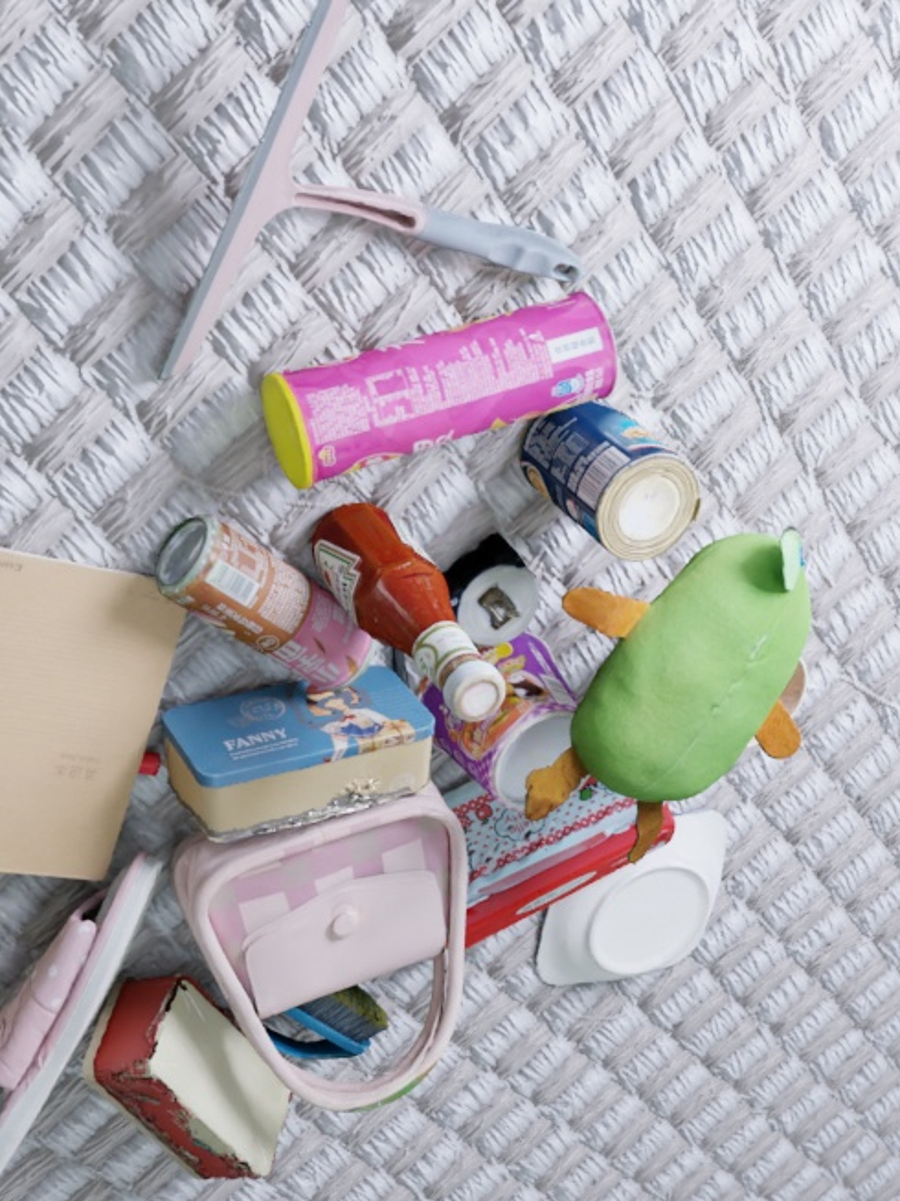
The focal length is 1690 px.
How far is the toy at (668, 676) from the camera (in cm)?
109.8
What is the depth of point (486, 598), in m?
1.129
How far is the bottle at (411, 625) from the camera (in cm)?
101.7
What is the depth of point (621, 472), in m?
1.047
